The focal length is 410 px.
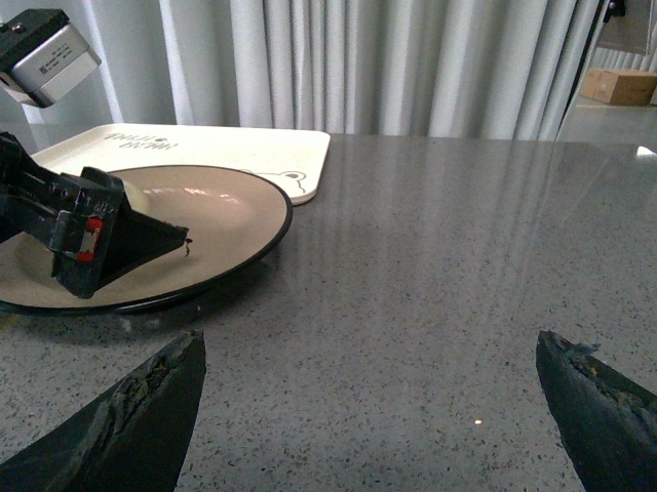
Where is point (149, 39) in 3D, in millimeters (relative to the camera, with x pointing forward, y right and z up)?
(677, -300, 354)

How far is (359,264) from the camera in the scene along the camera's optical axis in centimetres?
34.6

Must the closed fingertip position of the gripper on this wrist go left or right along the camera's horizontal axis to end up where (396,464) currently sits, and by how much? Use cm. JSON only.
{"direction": "right", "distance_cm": 2.4}

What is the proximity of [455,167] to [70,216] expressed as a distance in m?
0.492

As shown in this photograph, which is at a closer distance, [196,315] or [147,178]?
[196,315]

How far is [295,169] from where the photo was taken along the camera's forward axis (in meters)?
0.533

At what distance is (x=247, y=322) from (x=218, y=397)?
0.063 meters

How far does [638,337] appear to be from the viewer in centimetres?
27.1

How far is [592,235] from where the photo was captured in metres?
0.400

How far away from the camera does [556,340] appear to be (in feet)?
0.308

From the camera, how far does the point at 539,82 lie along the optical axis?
2.150 ft

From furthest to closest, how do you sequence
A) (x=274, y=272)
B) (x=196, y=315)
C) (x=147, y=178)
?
(x=147, y=178), (x=274, y=272), (x=196, y=315)

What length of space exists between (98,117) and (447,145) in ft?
2.110

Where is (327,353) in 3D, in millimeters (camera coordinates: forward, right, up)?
(254, -1, -63)

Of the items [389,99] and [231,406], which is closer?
[231,406]

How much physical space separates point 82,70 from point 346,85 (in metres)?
0.523

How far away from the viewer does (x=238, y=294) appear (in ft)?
1.000

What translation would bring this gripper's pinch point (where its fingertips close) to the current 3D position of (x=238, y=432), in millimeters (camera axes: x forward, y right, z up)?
(105, -53, -69)

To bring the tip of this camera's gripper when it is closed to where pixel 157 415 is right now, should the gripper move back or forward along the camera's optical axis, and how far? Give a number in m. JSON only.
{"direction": "back", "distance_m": 0.023}

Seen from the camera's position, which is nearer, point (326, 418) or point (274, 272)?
point (326, 418)

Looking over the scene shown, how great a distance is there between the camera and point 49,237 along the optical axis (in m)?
0.198

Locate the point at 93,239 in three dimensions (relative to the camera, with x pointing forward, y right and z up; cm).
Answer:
(20.4, -11.8, 0.6)

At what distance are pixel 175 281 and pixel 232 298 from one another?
0.044m

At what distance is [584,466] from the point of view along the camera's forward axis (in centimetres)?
8.4

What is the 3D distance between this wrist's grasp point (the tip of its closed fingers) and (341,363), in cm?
15.3

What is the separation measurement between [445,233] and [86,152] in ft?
1.720

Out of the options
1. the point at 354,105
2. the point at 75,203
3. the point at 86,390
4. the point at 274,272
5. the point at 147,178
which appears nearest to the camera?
the point at 75,203
